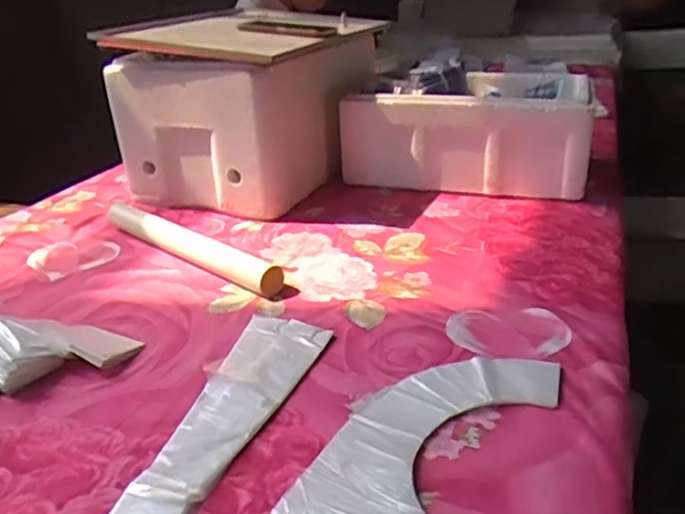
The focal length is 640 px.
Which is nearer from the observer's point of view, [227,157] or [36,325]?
[36,325]

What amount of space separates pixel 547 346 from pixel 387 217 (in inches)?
14.36

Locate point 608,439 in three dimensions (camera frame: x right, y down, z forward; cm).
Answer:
(22.1, 15.2, 53.5)

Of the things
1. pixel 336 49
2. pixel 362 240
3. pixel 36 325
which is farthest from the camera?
pixel 336 49

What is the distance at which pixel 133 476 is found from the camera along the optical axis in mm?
516

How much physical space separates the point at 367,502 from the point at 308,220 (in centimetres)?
54.6

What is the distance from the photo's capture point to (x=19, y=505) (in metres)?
0.495

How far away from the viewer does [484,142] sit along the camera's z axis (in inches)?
38.11

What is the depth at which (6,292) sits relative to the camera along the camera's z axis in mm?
794

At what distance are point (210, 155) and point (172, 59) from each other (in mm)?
142

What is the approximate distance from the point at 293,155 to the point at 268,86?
11.4 cm

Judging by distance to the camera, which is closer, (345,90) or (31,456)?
(31,456)

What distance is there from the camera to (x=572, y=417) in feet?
1.828

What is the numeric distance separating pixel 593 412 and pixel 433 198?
50.2 cm

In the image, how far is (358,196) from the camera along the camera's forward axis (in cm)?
102.4

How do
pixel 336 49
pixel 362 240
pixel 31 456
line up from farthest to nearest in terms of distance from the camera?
pixel 336 49, pixel 362 240, pixel 31 456

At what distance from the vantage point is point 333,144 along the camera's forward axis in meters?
1.037

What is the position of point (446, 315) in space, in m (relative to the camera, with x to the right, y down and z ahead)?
(0.116, 0.066, 0.718)

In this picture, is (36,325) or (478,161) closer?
(36,325)

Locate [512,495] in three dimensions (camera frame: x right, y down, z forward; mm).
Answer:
(127, 179, 482)

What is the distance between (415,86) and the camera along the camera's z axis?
104.9cm

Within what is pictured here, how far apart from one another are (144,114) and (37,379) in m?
0.460

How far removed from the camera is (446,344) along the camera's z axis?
667 mm
